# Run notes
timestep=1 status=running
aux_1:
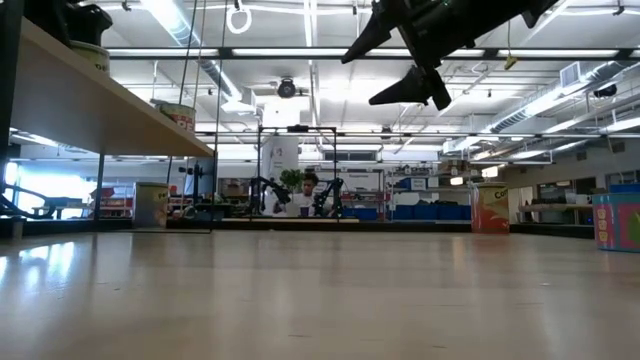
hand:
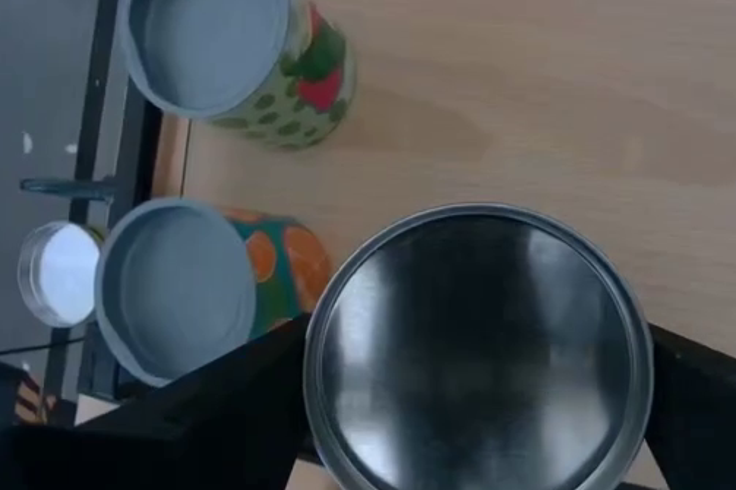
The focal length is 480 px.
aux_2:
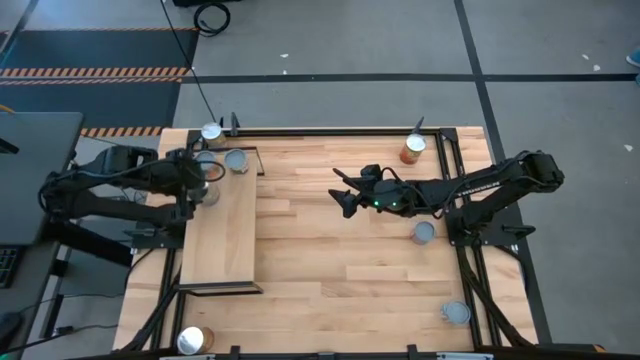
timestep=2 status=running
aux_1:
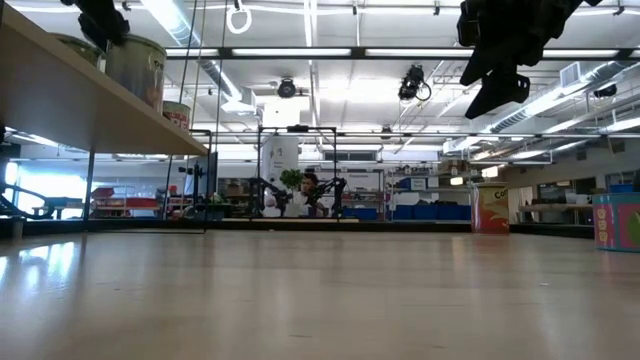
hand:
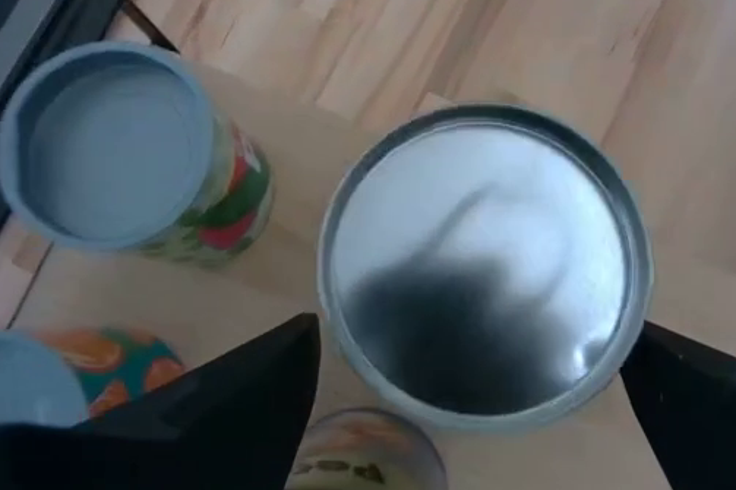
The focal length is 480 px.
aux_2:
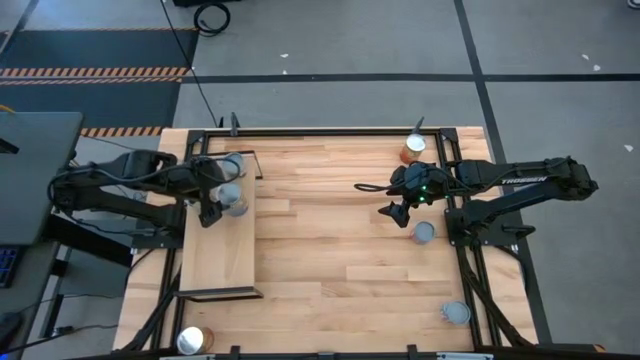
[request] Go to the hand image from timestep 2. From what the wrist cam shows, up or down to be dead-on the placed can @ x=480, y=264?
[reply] Up
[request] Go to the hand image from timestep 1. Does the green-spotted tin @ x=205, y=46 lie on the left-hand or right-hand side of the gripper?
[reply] Left
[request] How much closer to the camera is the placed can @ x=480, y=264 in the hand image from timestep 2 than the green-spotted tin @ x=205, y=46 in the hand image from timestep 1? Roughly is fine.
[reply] 0.06 m
